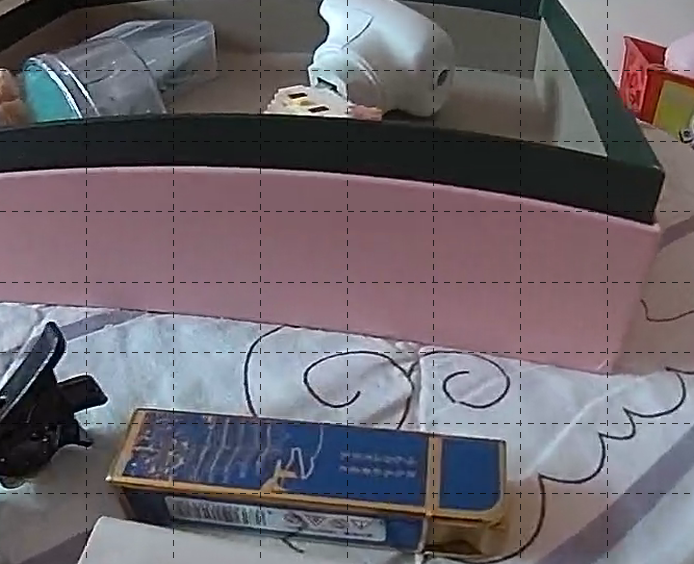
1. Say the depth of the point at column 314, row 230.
Approximately 0.152 metres.
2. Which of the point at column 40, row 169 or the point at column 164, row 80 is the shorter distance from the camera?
The point at column 40, row 169.
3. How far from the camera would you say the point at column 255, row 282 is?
Approximately 0.165 metres.
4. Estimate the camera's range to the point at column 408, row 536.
Approximately 0.115 metres.
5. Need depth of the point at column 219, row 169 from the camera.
Approximately 0.146 metres.
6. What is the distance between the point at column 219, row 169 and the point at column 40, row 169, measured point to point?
Approximately 0.049 metres.
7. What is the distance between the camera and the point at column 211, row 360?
Approximately 0.160 metres.
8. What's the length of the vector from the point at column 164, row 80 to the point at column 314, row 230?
Approximately 0.176 metres.
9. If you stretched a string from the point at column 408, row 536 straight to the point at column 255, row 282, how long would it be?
Approximately 0.077 metres.
